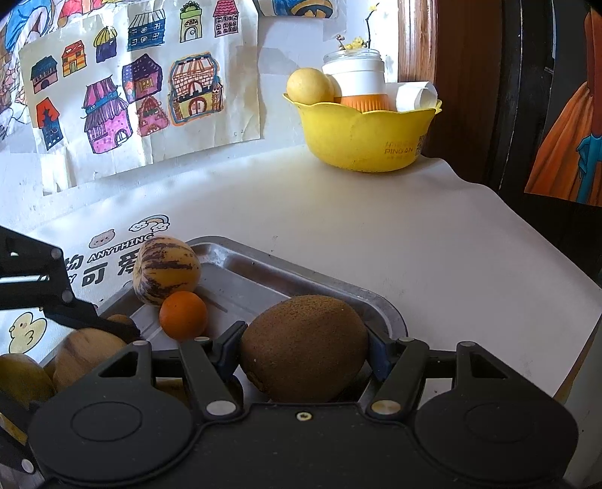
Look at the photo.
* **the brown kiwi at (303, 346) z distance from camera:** 10.1 centimeters
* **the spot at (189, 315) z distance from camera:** 16.1 centimeters
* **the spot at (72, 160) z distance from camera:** 29.3 centimeters
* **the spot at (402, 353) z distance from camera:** 8.5 centimeters
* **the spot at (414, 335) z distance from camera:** 16.9 centimeters
